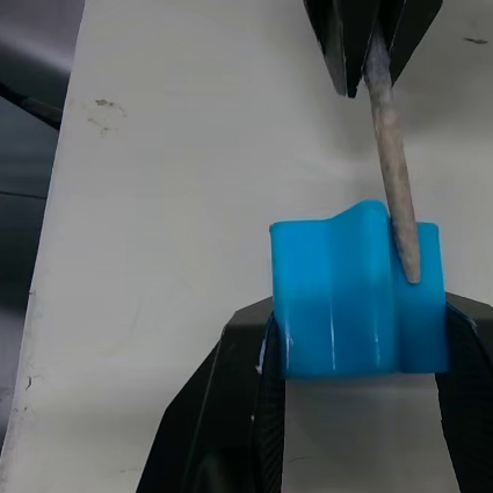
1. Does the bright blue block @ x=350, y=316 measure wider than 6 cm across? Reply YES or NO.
NO
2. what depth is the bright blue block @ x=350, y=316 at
roughly 0.079 m
